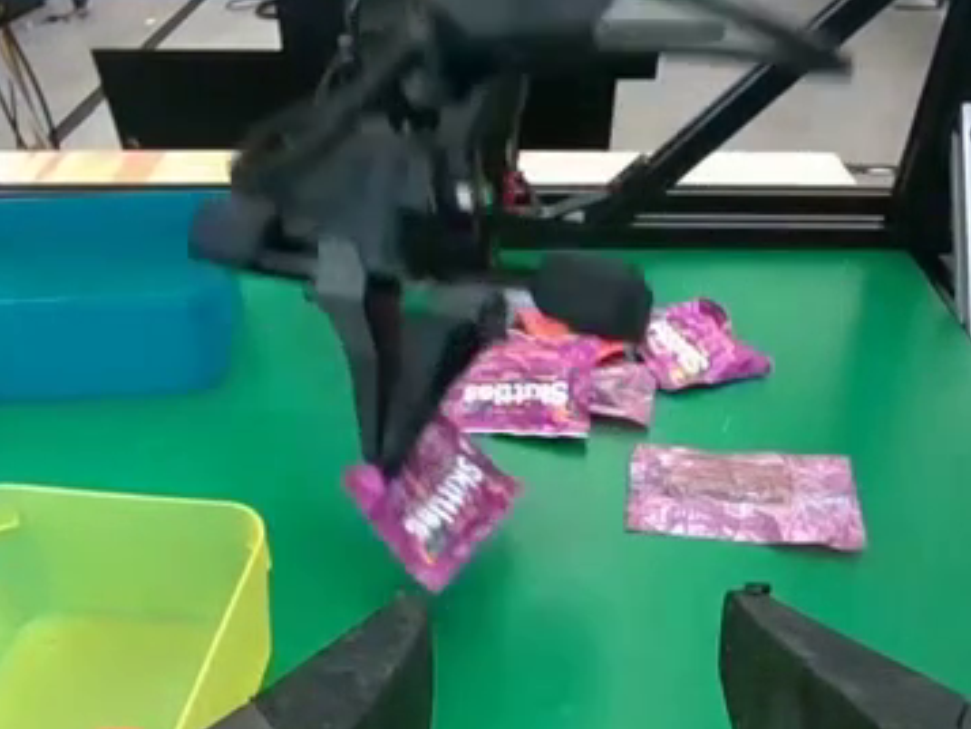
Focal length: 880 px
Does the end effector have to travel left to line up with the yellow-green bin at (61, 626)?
yes
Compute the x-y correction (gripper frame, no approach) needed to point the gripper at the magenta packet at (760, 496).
4.6 inches right; 4.0 inches down
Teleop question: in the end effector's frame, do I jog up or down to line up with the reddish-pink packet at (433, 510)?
down
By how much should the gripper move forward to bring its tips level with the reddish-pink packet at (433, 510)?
approx. 9.5 inches
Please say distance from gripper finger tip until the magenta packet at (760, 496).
approx. 13.5 inches
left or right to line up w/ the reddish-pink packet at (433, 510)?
left
